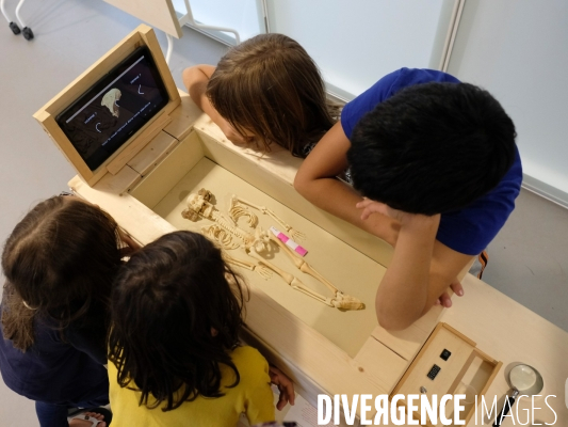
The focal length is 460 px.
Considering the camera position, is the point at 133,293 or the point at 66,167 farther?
the point at 66,167

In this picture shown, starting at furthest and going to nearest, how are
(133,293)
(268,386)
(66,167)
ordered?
(66,167), (268,386), (133,293)

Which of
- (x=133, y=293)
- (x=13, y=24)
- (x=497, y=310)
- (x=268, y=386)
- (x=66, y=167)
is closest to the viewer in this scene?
(x=133, y=293)

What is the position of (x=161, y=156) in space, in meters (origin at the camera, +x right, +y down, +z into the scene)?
(-0.33, -0.15, 1.23)

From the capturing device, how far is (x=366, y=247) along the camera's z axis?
1144mm

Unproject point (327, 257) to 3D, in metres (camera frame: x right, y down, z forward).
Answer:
(0.11, 0.11, 1.18)

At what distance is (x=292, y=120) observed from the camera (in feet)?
3.63

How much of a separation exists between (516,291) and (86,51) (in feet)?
7.43

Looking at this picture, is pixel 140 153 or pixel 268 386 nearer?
pixel 268 386

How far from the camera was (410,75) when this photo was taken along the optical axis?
94 cm

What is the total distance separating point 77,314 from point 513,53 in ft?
4.97

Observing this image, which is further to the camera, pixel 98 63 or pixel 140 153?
pixel 140 153

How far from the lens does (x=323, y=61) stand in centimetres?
213

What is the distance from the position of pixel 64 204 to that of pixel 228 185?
50 centimetres

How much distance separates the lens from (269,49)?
1.07m

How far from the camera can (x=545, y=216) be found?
69.4 inches

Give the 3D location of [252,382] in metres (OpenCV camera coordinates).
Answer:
(-0.06, 0.33, 0.90)

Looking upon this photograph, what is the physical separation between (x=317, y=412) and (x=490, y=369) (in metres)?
0.53

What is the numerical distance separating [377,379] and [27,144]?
190 cm

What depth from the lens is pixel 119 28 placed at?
2.42 metres

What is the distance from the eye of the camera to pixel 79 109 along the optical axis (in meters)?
1.01

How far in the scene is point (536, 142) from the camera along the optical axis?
1.73 metres

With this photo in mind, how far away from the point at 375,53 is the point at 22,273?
1569 mm
